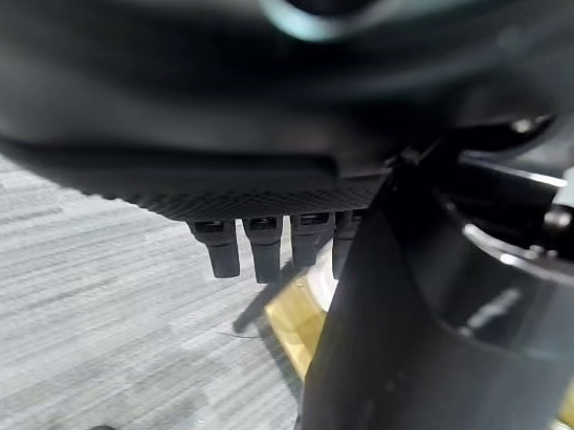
> What is the direct line distance between the spot at (142, 356) and the spot at (157, 342) (cm)?
3 cm
> Are the camera and the spot at (473, 352) separated by more than 9 cm?
No
> Give me the depth of the spot at (368, 416). In cm, please.
6 cm
> Camera-to-spot at (95, 341) range (cm)?
54 cm
> Which is closer to where the photo was taken from, the spot at (348, 336) or the spot at (103, 245)?
The spot at (348, 336)
> How far from the camera would you say the spot at (142, 356) is (cm)?
56 cm
> From the camera, how far is the spot at (157, 342) (cm)?
58 cm
> What's the spatial distance between the spot at (348, 336) and the spot at (103, 245) (cm)?
66 cm
